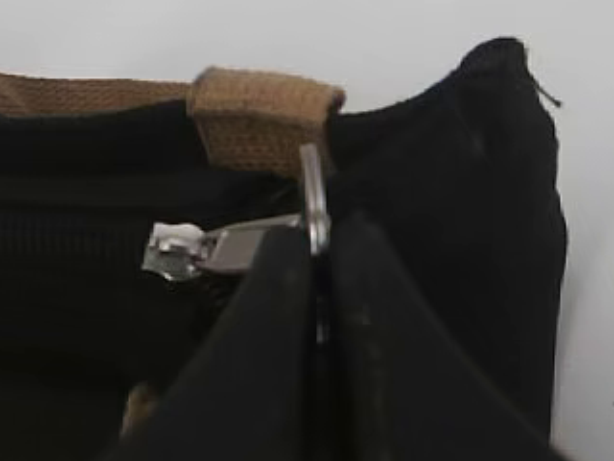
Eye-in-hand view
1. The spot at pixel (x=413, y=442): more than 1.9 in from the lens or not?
yes
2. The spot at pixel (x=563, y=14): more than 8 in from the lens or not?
yes
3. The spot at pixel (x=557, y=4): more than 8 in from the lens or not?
yes
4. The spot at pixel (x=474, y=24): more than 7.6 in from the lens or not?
yes
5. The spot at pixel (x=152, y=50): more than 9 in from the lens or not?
yes
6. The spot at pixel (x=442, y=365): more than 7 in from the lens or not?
no
